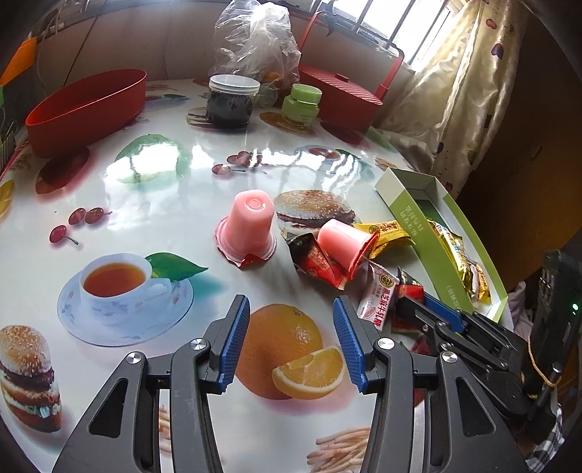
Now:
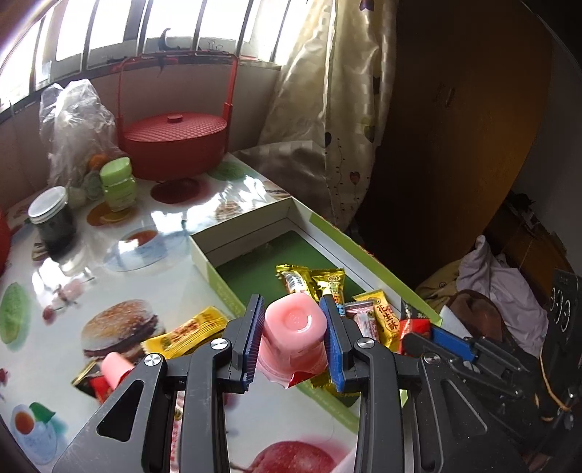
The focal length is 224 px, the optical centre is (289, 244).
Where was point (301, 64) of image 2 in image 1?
[433, 77]
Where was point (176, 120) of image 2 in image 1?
[344, 79]
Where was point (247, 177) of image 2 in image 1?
[391, 150]
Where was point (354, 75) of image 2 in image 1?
[473, 105]
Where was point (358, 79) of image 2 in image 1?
[475, 110]
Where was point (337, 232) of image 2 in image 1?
[460, 213]
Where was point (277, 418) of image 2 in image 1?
hidden
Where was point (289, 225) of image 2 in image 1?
[425, 196]
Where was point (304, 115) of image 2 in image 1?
[422, 120]
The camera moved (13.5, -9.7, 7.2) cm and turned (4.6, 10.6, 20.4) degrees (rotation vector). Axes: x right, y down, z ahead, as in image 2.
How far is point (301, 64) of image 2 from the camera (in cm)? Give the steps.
In image 1: (433, 77)
Lens distortion: too large to triangulate
Depth ≈ 52.2 cm
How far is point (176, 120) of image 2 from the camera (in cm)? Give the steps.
In image 1: (344, 79)
Lens distortion: too large to triangulate
Depth ≈ 33.7 cm
